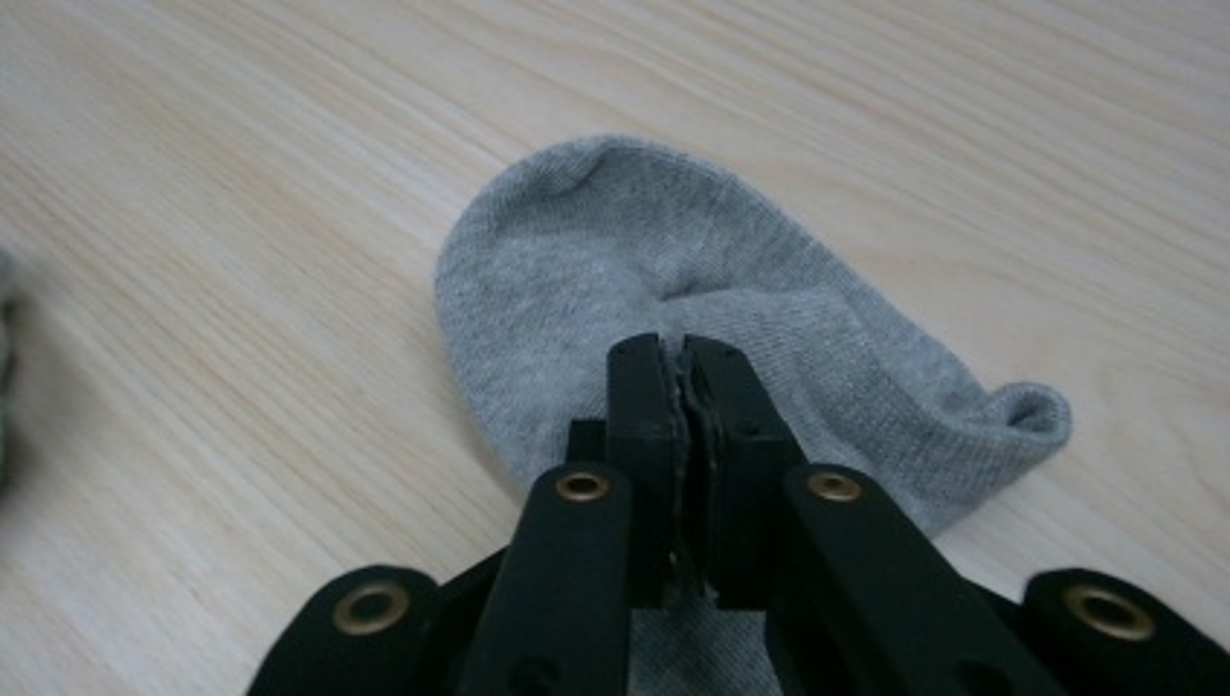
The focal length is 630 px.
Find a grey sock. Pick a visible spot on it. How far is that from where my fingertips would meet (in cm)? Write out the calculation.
Where the fingertips would meet: pixel (663, 384), depth ≈ 11.2 cm
Grey sock: pixel (616, 242), depth ≈ 11.4 cm
Ahead = object depth − fingertip depth = 11.4 − 11.2 = 0.2 cm
Right of the fingertips ≈ -0.8 cm
Down from the fingertips ≈ -2.6 cm
Straight-line distance = √(ahead² + right² + down²) = √(0.2² + (-0.8)² + (-2.6)²) = 2.7 cm
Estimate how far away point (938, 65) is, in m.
0.167
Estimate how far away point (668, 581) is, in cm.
7.4
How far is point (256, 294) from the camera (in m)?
0.128
